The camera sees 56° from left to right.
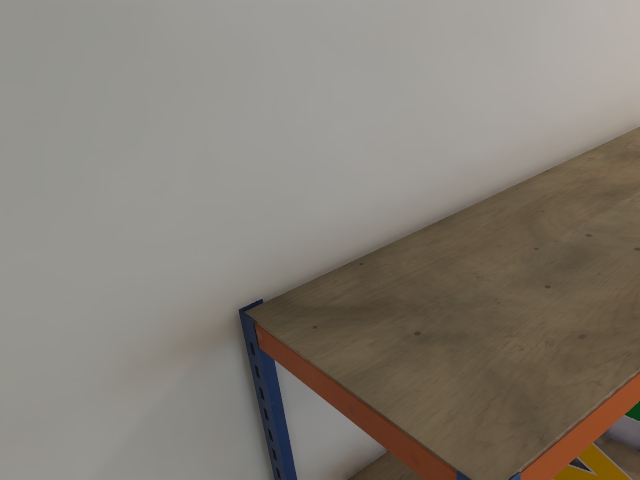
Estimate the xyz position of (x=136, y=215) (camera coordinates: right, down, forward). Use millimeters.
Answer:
(-209, -28, 691)

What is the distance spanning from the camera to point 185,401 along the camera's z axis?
80.2cm

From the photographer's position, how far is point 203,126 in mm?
709

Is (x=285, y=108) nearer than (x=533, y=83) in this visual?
Yes

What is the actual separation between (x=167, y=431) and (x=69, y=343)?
7.66 inches

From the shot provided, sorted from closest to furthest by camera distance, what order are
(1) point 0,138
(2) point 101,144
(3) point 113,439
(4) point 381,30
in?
(1) point 0,138 → (2) point 101,144 → (3) point 113,439 → (4) point 381,30

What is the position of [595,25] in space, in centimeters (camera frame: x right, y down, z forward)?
(50.6, -39.4, 111.4)

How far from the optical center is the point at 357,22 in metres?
0.80

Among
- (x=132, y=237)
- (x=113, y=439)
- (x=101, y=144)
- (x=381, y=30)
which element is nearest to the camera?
(x=101, y=144)

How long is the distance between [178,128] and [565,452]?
1.709 feet

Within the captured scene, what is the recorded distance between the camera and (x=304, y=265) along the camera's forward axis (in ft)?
2.82

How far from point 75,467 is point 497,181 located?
791 millimetres

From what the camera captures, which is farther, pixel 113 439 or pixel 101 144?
pixel 113 439

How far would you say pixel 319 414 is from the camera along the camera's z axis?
963 millimetres

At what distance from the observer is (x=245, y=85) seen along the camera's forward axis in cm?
72.7

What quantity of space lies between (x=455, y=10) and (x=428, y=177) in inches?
9.85

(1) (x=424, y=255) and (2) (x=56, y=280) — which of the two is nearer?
(2) (x=56, y=280)

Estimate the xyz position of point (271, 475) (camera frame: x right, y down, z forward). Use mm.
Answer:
(-75, 364, 937)

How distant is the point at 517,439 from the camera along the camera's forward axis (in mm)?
548

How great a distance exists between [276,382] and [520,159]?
0.59 metres

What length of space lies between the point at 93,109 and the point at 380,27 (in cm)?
40.1

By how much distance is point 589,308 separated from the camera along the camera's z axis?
0.72 m

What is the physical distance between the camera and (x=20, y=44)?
57.5 centimetres
